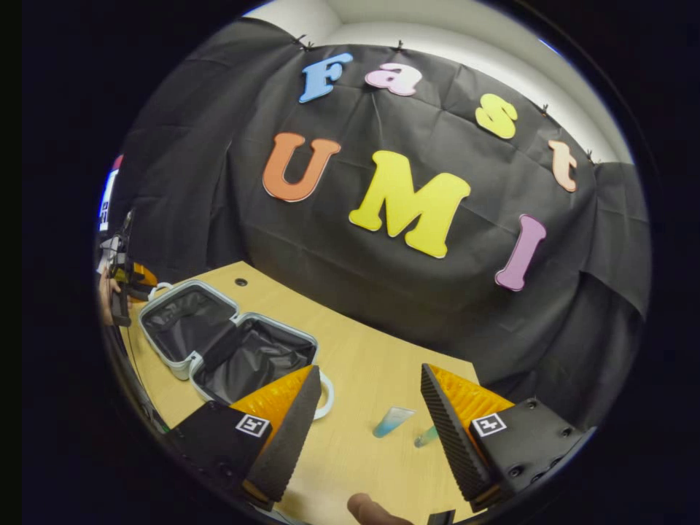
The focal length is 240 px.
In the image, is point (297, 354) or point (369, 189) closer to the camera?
point (297, 354)

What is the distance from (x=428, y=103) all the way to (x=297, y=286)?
3.330 feet

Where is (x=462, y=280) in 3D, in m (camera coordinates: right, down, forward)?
(0.397, 0.071, 0.746)

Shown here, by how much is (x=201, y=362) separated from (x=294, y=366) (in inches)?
9.43

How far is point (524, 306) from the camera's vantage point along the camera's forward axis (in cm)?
71.6

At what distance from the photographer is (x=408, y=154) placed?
733 mm

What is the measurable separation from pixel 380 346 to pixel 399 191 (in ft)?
2.01

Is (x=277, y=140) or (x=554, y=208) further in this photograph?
(x=277, y=140)

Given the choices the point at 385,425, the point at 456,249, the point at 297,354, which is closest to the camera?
the point at 385,425

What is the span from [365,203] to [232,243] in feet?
2.21

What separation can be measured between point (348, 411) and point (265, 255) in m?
0.78

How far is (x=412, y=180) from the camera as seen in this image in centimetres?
74.5

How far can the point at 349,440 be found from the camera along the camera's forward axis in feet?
1.10

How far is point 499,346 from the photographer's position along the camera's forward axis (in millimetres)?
769

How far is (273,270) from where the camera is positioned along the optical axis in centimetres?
97.7

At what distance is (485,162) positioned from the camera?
661 mm

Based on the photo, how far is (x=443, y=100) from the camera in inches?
25.30

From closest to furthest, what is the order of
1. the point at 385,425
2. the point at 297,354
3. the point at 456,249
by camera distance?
the point at 385,425, the point at 297,354, the point at 456,249

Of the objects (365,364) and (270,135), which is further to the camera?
(270,135)

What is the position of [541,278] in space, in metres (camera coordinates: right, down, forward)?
(0.753, 0.067, 0.681)

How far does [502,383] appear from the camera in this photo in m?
0.80

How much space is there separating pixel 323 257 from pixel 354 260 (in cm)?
12.5

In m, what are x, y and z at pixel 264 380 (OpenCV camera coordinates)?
(-0.208, 0.308, 0.446)
